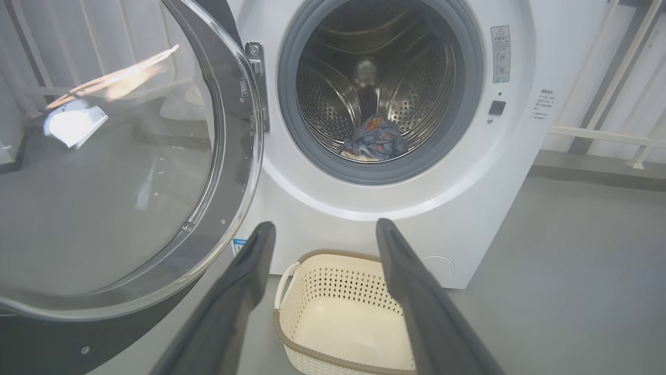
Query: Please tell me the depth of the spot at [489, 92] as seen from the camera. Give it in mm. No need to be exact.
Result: Roughly 387 mm.
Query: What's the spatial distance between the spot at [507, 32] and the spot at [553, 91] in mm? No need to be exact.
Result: It comes to 117 mm.
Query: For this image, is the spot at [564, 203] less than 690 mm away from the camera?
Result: no
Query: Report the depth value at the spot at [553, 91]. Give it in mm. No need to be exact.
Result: 364 mm or so.
